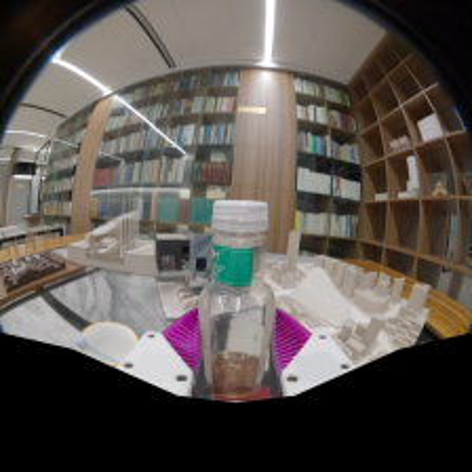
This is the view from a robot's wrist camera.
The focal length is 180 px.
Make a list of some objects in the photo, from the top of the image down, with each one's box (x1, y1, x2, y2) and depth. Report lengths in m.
1. wooden bookshelf: [88, 67, 240, 234], 2.065 m
2. wooden bookshelf: [293, 74, 362, 259], 2.030 m
3. book: [156, 194, 179, 223], 2.152 m
4. book: [190, 198, 215, 225], 2.115 m
5. book: [177, 198, 190, 223], 2.132 m
6. white architectural model: [67, 213, 158, 276], 0.672 m
7. white bowl: [78, 322, 137, 367], 0.193 m

